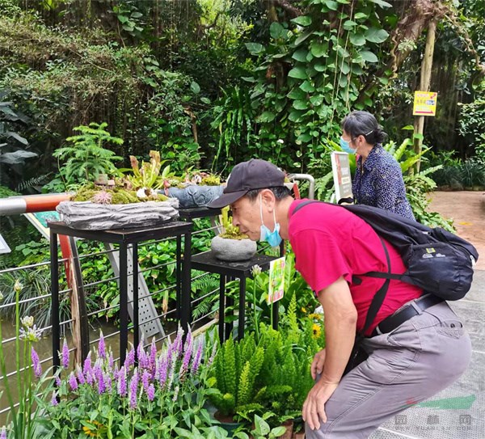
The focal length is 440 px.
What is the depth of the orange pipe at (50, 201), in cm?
173.9
